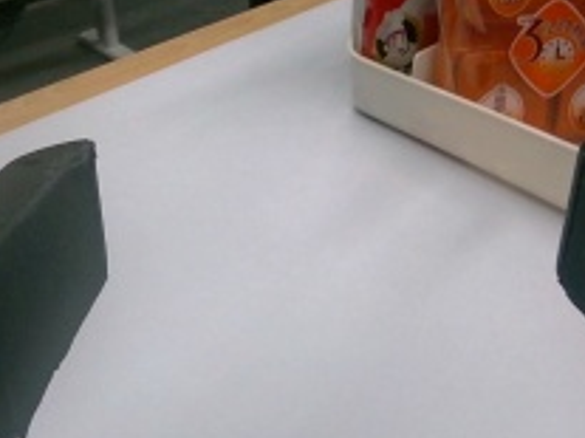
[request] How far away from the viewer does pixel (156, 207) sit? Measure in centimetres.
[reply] 38
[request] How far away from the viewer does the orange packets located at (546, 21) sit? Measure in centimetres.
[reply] 38
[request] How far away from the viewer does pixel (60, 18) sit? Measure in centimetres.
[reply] 215
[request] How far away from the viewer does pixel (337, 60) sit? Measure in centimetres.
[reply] 53
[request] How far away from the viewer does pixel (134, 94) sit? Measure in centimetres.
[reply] 48
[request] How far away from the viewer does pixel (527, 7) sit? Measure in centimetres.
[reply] 37
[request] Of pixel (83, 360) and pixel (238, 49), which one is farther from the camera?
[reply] pixel (238, 49)
